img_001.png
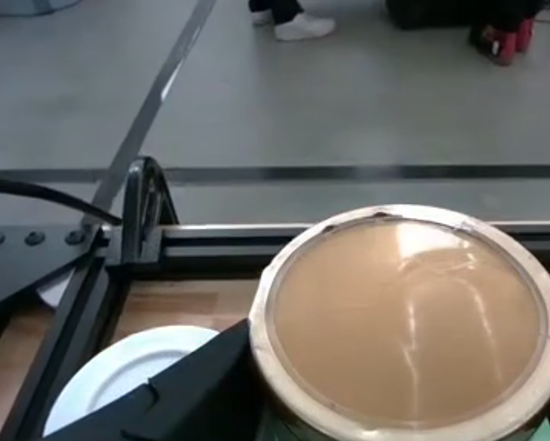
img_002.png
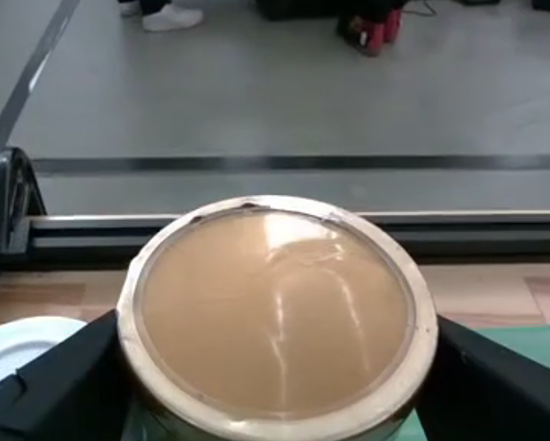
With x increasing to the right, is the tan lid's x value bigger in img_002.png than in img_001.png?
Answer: no
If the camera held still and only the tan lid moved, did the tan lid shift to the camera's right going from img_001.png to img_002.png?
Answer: no
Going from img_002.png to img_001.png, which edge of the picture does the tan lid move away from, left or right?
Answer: left
